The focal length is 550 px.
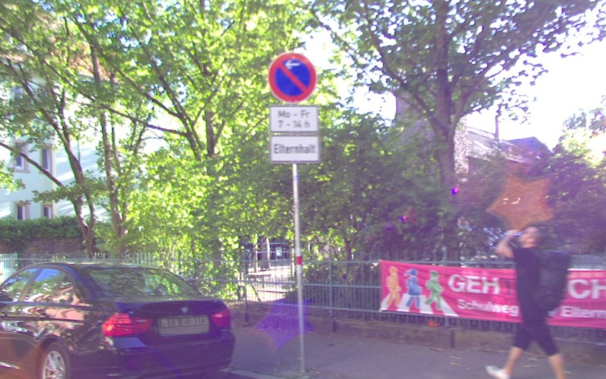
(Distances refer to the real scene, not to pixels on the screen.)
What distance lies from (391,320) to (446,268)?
4.68ft

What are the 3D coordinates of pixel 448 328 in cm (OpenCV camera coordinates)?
(198, 183, 726)

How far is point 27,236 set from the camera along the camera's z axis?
92.9ft

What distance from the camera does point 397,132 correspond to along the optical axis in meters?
9.30

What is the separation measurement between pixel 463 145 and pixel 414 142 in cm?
194

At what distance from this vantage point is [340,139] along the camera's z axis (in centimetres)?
710

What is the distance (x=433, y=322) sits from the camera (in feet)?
26.2

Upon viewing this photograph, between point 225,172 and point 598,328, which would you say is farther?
point 225,172

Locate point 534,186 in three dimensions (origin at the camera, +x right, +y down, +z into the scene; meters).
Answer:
(2.83, -0.03, 6.60)

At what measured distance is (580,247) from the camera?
4895mm

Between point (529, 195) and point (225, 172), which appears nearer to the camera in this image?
point (529, 195)

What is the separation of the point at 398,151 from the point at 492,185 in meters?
2.19

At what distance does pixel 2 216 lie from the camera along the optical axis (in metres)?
31.0

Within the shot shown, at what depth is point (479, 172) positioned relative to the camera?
7606 mm

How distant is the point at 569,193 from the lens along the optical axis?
6820 mm

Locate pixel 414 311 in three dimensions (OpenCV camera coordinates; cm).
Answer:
(159, 168, 766)

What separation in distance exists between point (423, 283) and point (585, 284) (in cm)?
290

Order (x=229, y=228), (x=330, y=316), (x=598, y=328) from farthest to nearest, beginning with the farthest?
(x=229, y=228) > (x=330, y=316) > (x=598, y=328)

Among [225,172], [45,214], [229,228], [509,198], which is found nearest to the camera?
[509,198]

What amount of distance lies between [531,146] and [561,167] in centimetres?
82

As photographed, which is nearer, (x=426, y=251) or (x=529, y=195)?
(x=529, y=195)

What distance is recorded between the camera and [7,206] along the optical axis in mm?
31265

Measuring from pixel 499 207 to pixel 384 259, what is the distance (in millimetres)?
1948
